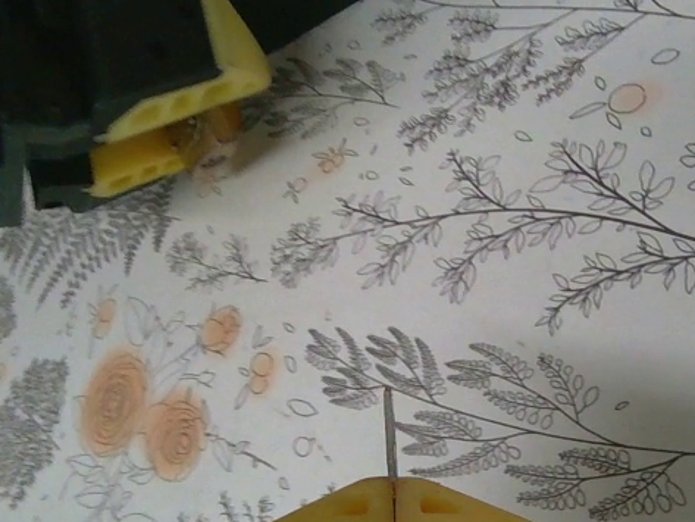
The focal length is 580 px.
Input: So how far away from us is point [478, 283] in this picture (centimeters)? A rough figure will do.
Output: 15 cm.
Input: Roughly how much farther back than point [672, 503] is point [325, 393] (centimeters)? A rough figure will do.
Output: 6 cm.
Input: Tell me if point [193, 249] is nearer to the camera than 17 cm.
Output: No.
Input: In three-dimensional space, how far apart are point [478, 283] and point [193, 249] (centimeters)? A rough figure will do.
Output: 12 cm.
